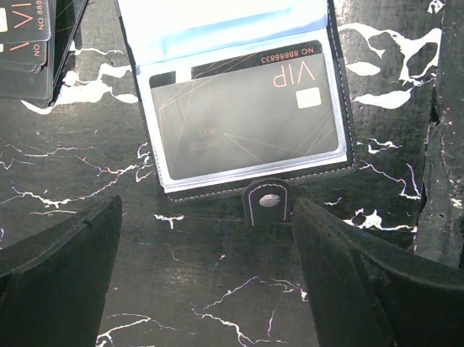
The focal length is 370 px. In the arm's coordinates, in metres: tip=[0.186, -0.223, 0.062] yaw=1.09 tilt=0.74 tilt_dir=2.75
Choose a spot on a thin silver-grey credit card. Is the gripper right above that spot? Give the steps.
Thin silver-grey credit card: at (245, 107)
Where the gripper would land: (212, 185)
Offset right in the image ≈ 0.016 m
Offset up in the image ≈ 0.040 m
Image right, in the arm's axes = (cos(yaw), sin(yaw)) = (cos(1.09), sin(1.09)) = (0.462, 0.887)
Image up, in the arm's axes = (-sin(yaw), cos(yaw)) = (-0.887, 0.462)
Move = offset right · image right + offset up · image up = 0.016 · (0.462, 0.887) + 0.040 · (-0.887, 0.462) = (-0.028, 0.033) m
Target = tip + move = (0.186, -0.223) + (-0.028, 0.033) = (0.158, -0.190) m
Distance to move = √((-0.028)² + 0.033²) = 0.043 m
Lined up (within 0.02 m)? 0.043 ≥ 0.02, so no
